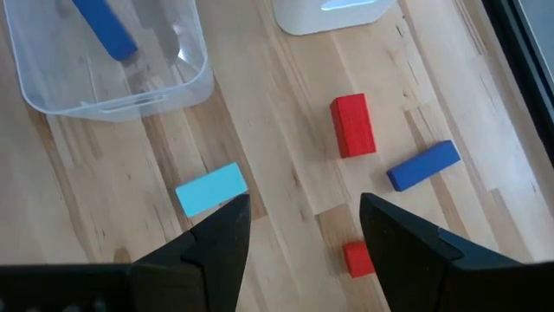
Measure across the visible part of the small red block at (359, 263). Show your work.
Real size ≈ 3.4 cm
Edge pixels: (352, 242), (363, 276)
Apparent size = √((363 - 352)² + (276 - 242)²) = 36 px
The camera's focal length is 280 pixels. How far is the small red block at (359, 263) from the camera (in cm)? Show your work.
Distance from the camera = focal length · real size / apparent size = 280 · 3.4 / 36 = 26.4 cm
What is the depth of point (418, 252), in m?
0.068
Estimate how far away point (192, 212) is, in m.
0.259
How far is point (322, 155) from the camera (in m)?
0.301
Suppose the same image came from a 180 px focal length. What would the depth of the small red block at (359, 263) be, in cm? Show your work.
Distance from the camera = focal length · real size / apparent size = 180 · 3.4 / 36 = 17.0 cm
